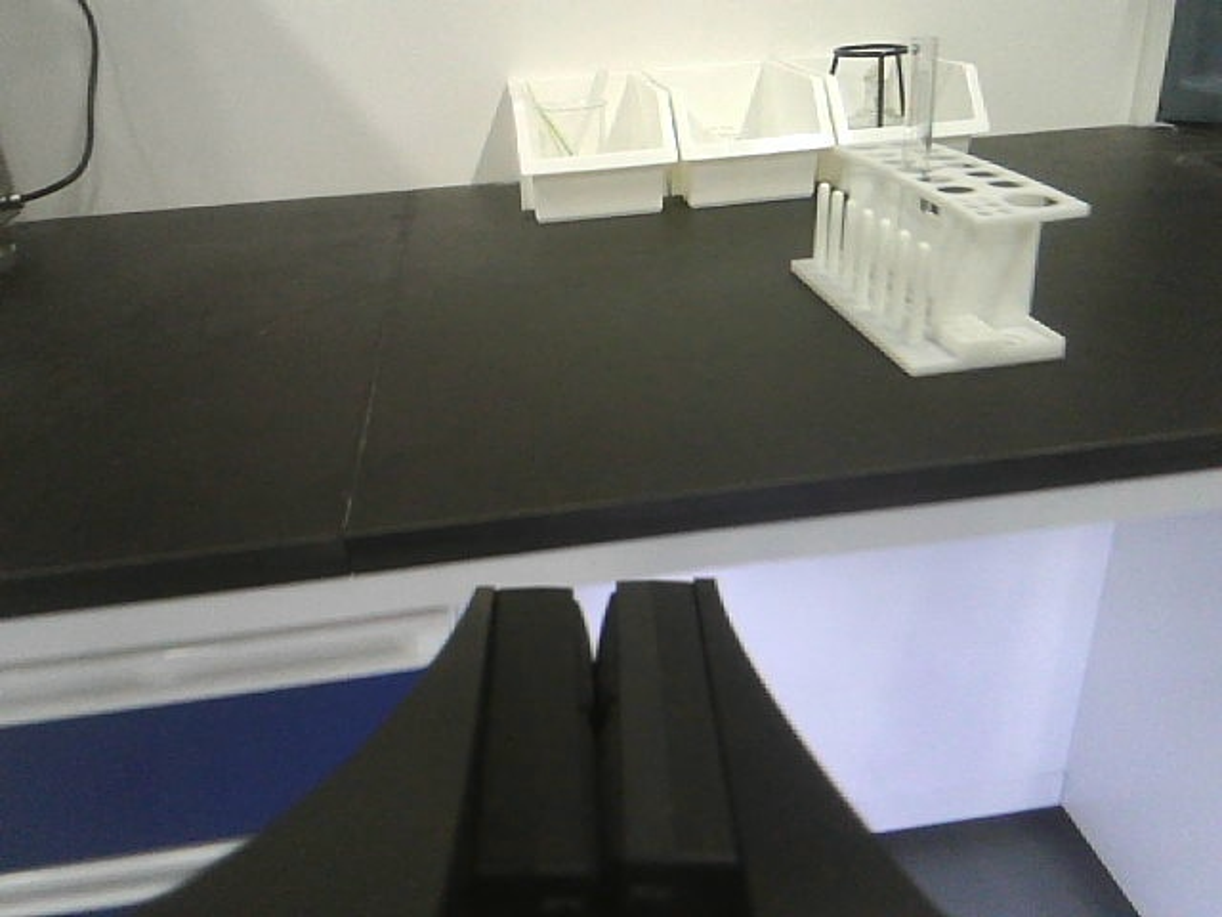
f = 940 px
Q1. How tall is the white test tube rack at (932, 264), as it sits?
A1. 97 millimetres

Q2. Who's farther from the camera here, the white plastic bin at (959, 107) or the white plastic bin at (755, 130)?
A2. The white plastic bin at (755, 130)

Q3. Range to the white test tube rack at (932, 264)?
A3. 597 millimetres

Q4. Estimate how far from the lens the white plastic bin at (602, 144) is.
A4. 1115 millimetres

